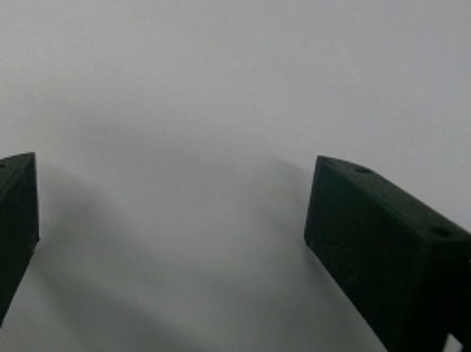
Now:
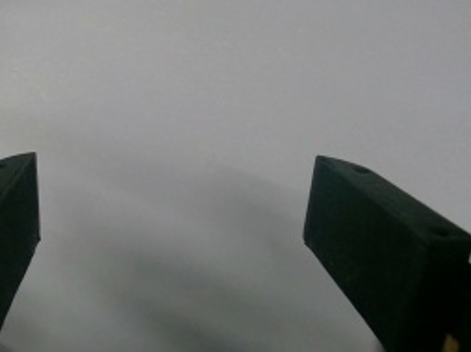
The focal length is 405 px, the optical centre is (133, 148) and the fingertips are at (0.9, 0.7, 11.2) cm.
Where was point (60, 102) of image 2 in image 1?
[54, 100]
